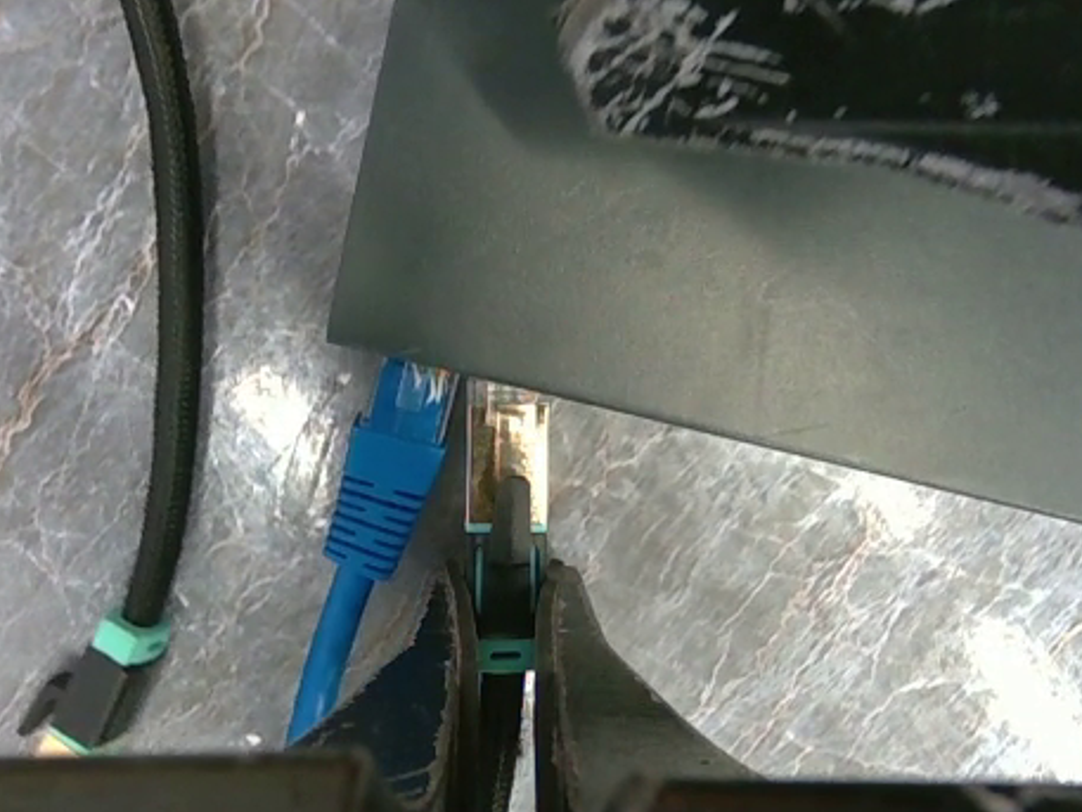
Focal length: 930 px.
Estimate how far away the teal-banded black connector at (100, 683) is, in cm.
15.1
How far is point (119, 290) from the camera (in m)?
0.14
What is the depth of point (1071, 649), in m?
0.17
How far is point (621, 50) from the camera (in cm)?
7.7
